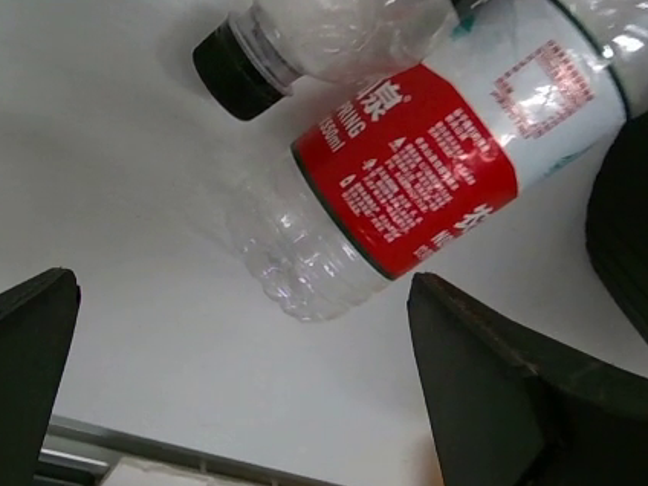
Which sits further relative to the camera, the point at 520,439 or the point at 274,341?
the point at 274,341

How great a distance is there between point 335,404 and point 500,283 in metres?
0.112

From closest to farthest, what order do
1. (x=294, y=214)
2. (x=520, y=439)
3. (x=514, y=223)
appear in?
1. (x=520, y=439)
2. (x=294, y=214)
3. (x=514, y=223)

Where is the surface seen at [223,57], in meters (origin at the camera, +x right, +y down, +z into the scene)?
(-0.030, -0.056, 0.176)

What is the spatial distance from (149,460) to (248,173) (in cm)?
19.6

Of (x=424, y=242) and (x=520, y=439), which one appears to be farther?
(x=424, y=242)

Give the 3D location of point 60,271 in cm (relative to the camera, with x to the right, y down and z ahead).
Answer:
(-6.3, 0.7, 13.8)

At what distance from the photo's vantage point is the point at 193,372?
30.4 cm

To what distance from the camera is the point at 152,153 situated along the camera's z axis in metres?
0.226

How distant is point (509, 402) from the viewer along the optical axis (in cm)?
9.2

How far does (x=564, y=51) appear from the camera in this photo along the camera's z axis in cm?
17.5

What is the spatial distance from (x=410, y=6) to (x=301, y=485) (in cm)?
32.1

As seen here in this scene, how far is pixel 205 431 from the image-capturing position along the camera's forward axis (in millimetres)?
335

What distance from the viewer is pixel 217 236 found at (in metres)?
0.257

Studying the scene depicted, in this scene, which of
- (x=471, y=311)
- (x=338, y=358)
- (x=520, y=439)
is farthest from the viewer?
(x=338, y=358)

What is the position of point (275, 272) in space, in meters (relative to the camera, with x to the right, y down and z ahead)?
(-0.017, 0.010, 0.203)

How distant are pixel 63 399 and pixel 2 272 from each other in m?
0.086

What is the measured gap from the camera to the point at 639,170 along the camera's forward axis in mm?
262

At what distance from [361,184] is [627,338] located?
0.245 metres

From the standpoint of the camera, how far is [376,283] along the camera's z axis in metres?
0.208

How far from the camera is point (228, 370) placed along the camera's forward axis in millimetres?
309

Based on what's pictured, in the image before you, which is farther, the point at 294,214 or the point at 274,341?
the point at 274,341

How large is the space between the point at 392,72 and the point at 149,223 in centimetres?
12.0
